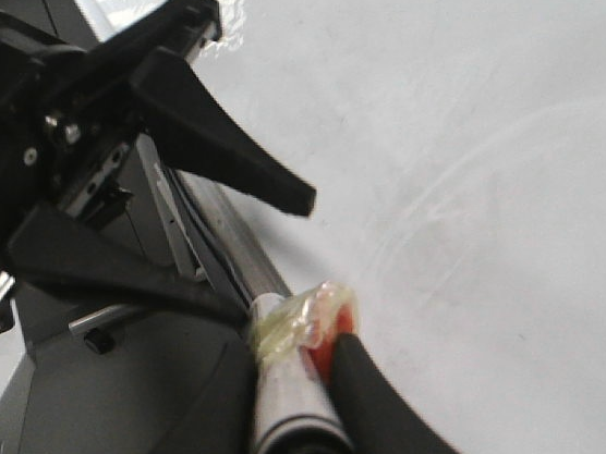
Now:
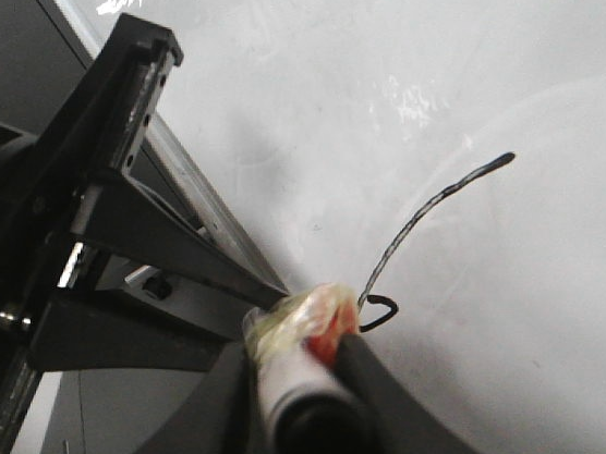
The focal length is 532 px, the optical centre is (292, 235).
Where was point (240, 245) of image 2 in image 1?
[241, 240]
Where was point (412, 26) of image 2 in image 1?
[437, 55]
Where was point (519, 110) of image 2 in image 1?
[525, 123]
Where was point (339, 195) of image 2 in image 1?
[350, 193]
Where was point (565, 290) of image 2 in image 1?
[553, 272]
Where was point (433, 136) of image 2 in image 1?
[446, 143]
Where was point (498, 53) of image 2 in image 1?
[511, 78]
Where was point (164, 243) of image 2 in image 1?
moved
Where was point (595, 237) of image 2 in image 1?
[584, 227]
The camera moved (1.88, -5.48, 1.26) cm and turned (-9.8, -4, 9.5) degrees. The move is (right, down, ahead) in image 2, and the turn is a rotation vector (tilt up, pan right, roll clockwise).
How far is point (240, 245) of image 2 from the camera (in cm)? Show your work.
Same point in image 1: (241, 240)
Lens distortion: small
With the camera's turn undone = (241, 240) rotated by (9.8, 4, -9.5) degrees = (272, 154)
Shift in y = 154 - 245 = -91 px
Pixels from centre = 154 - 235 = -81 px
Depth = (focal length * move down - pixels from centre * move ahead) / shift = (532 * (-5.48) - (-81) * 1.26) / (-91) = (-2915.36 - (-102.06)) / (-91) = -2813.3 / (-91) = 30.9 cm
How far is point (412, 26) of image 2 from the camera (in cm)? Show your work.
Same point in image 1: (437, 55)
Lens distortion: small
With the camera's turn undone = (437, 55) rotated by (9.8, 4, -9.5) degrees = (448, -87)
Shift in y = -87 - 26 = -113 px
Pixels from centre = -87 - 235 = -322 px
Depth = (focal length * move down - pixels from centre * move ahead) / shift = (532 * (-5.48) - (-322) * 1.26) / (-113) = (-2915.36 - (-405.72)) / (-113) = -2509.64 / (-113) = 22.2 cm
